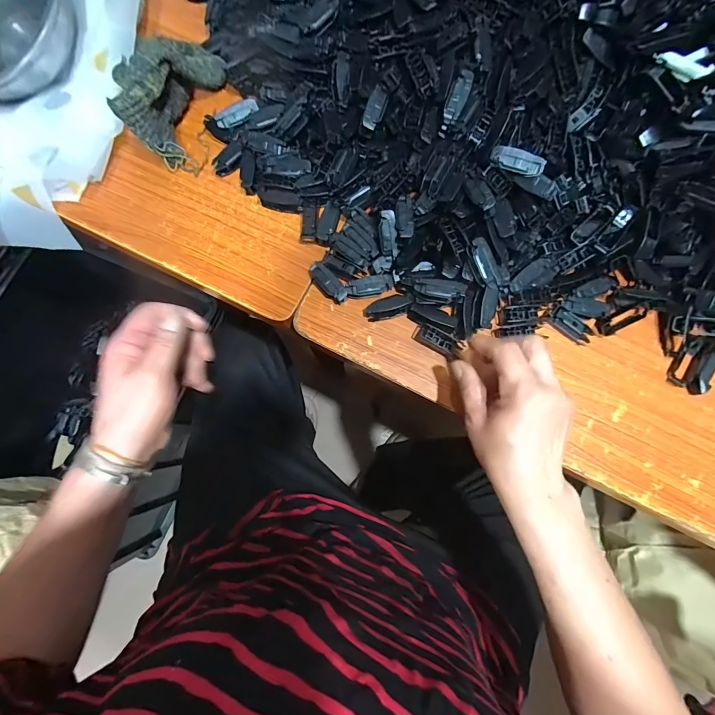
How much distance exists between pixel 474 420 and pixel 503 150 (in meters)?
0.25

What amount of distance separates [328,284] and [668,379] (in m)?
0.36

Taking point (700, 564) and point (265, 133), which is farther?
point (700, 564)

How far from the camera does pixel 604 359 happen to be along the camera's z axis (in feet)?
1.19

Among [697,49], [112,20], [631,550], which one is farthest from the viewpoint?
[631,550]

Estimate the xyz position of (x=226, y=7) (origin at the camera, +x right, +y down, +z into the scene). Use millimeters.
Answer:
(-153, -409, 416)

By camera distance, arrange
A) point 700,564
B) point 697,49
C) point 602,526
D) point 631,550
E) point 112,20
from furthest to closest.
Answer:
1. point 602,526
2. point 631,550
3. point 700,564
4. point 112,20
5. point 697,49

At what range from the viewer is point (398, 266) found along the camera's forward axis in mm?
361

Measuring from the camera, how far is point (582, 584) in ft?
0.82

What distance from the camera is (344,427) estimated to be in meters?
0.91

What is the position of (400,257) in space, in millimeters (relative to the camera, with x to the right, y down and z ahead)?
(44, -101, 359)

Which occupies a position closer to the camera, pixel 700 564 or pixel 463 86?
pixel 463 86

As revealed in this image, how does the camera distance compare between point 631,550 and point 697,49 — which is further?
point 631,550

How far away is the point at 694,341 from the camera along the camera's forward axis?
0.36 metres

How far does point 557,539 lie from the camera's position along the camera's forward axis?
0.829ft

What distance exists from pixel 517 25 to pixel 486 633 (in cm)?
62.3

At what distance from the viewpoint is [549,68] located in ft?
1.17

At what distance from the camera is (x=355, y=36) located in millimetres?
355

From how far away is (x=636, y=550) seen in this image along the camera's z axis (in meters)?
0.63

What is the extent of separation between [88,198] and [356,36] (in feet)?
1.10

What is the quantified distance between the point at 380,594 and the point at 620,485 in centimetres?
24.8

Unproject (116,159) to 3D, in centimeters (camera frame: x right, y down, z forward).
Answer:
(-27.5, -22.6, 40.5)

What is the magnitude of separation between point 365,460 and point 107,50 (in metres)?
0.84
